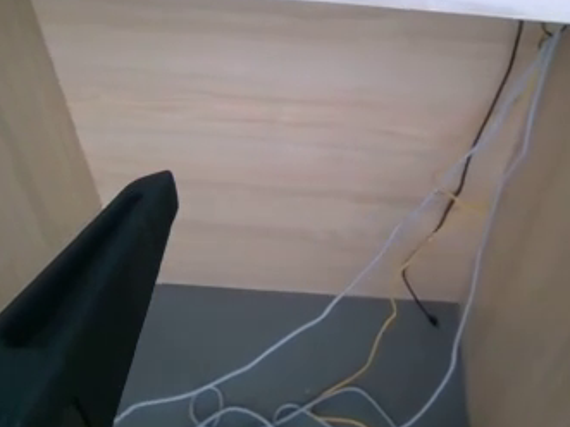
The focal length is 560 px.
[INFO] more distant of pixel (x=64, y=4) / pixel (x=371, y=376): pixel (x=371, y=376)
[INFO] pixel (x=188, y=195) z distance from camera: 107.5 centimeters
[INFO] pixel (x=176, y=400)/pixel (x=436, y=90) farther from lens: pixel (x=176, y=400)
[INFO] pixel (x=229, y=420) range from camera: 107.0 centimeters
[INFO] lens-to-pixel (x=212, y=214) distance: 110.1 centimeters
